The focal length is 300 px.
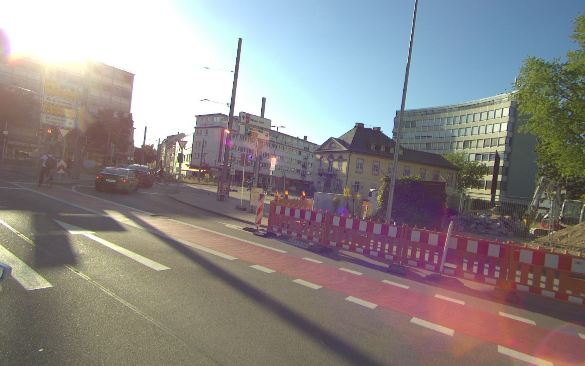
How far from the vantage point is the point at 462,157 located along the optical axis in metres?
66.1

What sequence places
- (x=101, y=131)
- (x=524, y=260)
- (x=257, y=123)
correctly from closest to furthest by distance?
1. (x=524, y=260)
2. (x=257, y=123)
3. (x=101, y=131)

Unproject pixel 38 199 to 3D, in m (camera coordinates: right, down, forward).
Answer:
(-9.22, 0.29, 10.86)

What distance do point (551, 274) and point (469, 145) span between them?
254ft

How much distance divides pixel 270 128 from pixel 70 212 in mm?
9201

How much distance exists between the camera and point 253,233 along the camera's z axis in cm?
1015

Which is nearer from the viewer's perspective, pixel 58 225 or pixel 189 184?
pixel 58 225

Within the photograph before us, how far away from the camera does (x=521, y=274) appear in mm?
8211

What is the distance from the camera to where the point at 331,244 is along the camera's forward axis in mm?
8543

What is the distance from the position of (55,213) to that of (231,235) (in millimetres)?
4898

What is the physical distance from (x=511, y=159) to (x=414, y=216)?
7010 centimetres

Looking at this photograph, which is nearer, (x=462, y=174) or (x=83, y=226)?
(x=83, y=226)

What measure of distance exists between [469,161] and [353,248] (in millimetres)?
79419

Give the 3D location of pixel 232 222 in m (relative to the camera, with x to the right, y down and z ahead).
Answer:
(-2.49, 1.23, 12.29)

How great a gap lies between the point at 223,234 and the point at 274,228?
5.63 feet

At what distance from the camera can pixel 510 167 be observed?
6728 cm

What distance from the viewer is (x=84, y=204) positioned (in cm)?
1118

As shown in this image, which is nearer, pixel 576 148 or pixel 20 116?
pixel 576 148

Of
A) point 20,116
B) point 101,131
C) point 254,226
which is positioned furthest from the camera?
point 101,131

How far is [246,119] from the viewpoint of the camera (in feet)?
47.5

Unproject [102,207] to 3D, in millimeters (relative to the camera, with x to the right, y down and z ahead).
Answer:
(-7004, 589, 10995)

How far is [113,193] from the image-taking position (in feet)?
56.5

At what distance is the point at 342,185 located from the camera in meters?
56.0
